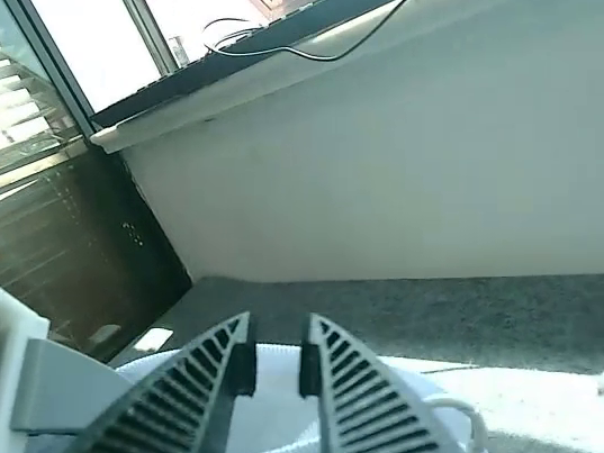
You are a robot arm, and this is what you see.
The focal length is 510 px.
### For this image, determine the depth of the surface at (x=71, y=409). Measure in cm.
15.6

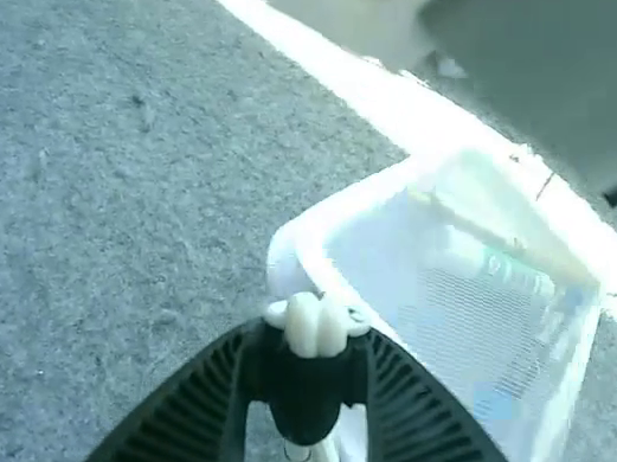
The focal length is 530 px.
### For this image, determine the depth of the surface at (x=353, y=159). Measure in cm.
35.9

